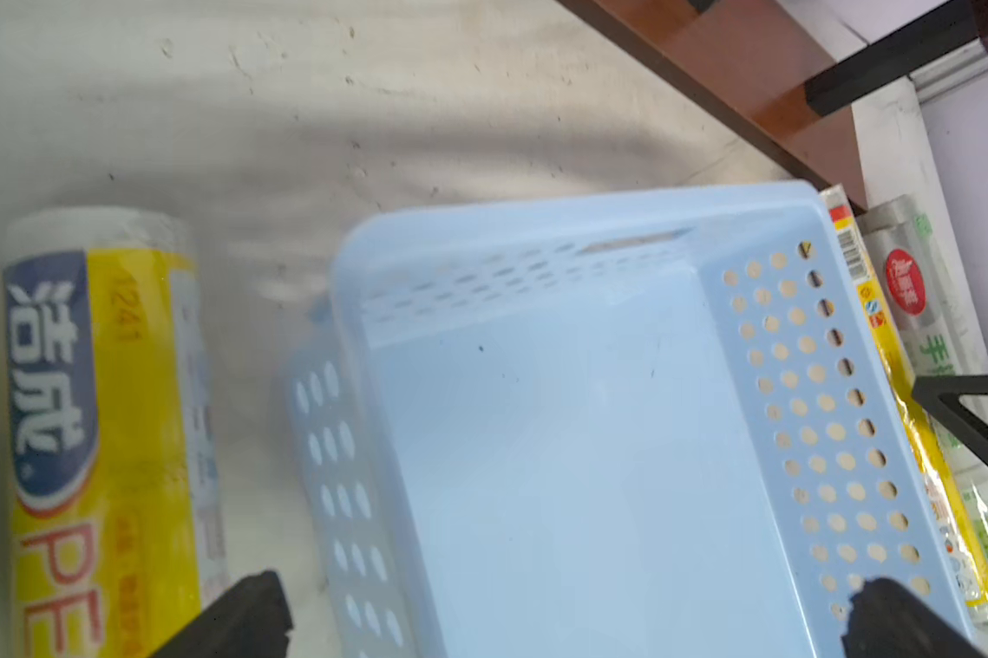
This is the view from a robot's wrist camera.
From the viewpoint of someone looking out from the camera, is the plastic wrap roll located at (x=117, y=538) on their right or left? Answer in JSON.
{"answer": "left"}

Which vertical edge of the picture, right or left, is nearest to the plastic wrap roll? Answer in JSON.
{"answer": "left"}

